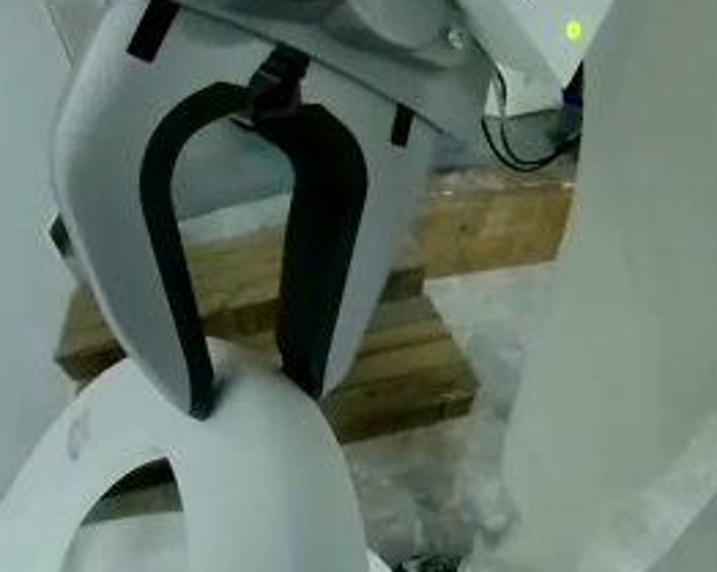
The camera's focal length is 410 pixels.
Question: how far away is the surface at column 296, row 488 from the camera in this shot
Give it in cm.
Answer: The surface at column 296, row 488 sits about 9.2 cm away.

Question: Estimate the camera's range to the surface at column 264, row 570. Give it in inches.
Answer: Roughly 3.1 in.

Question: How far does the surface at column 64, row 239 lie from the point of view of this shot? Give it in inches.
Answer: It's 46.6 in away.

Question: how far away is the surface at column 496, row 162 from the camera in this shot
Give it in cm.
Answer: The depth is 141.2 cm.

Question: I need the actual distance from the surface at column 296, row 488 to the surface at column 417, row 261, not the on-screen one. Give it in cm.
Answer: It comes to 108.1 cm.

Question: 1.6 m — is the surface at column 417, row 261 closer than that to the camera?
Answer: yes

